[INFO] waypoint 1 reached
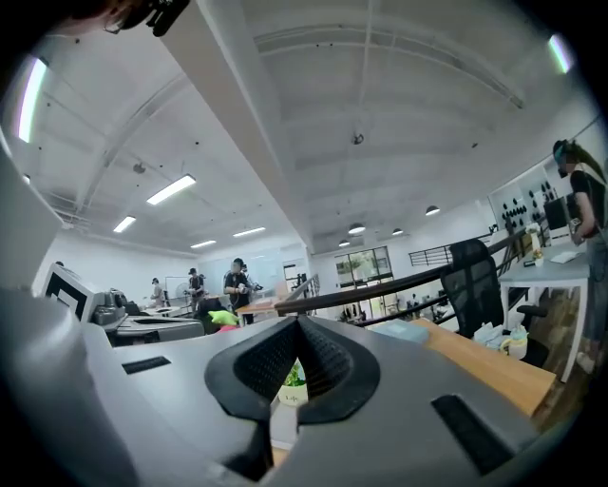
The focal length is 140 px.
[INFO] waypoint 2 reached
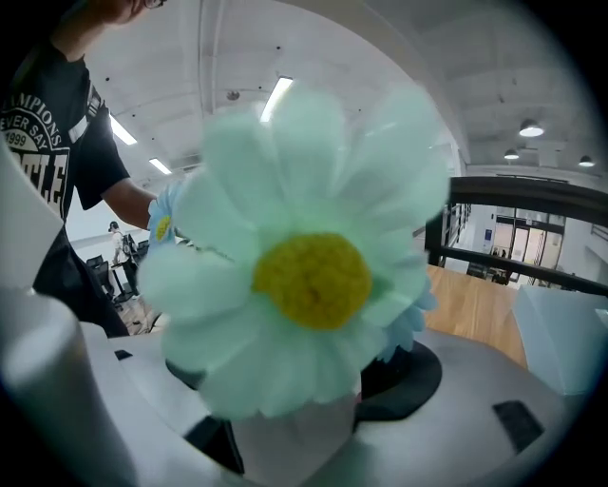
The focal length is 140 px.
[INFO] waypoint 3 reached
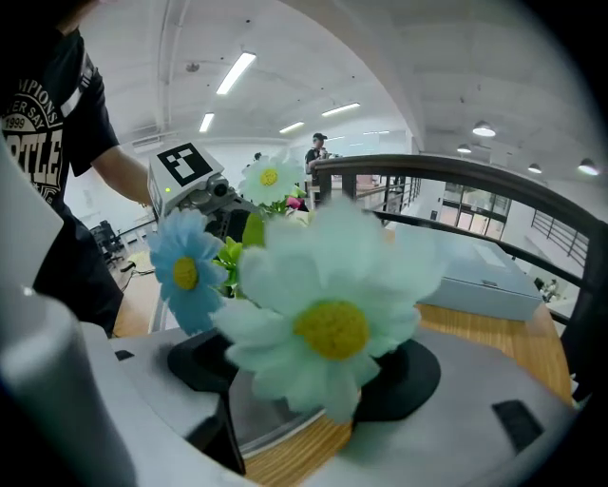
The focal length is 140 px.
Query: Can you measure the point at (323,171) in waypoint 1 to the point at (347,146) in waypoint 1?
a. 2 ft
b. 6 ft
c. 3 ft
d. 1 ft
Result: c
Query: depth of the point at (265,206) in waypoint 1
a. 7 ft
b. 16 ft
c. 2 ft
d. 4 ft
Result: b
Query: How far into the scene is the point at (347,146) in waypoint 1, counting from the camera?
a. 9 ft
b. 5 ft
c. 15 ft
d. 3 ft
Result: a
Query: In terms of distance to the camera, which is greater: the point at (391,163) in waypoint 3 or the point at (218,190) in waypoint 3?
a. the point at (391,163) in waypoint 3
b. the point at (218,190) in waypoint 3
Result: a
